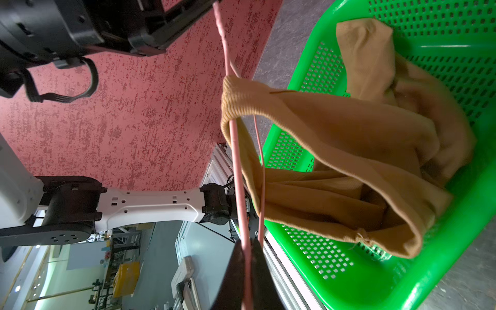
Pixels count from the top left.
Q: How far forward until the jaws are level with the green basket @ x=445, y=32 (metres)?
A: 0.202 m.
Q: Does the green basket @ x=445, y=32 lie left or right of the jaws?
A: Right.
